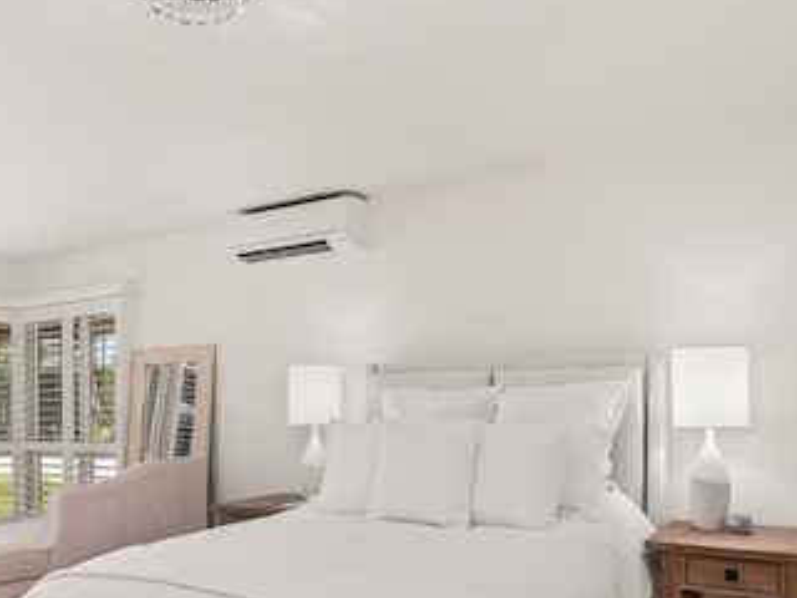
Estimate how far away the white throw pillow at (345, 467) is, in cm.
310.2
